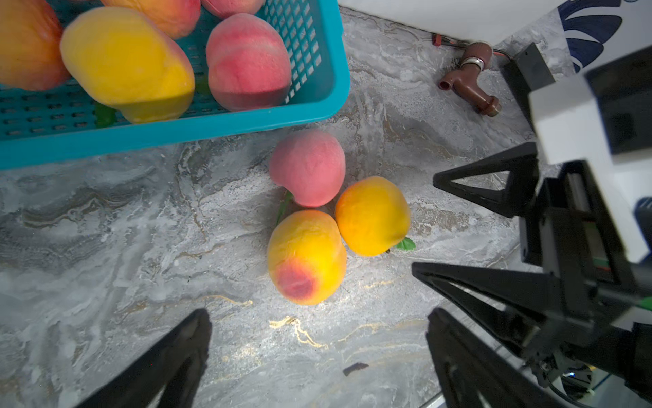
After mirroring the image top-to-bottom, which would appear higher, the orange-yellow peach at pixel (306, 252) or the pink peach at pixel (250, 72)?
The orange-yellow peach

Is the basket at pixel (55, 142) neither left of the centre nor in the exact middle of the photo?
No

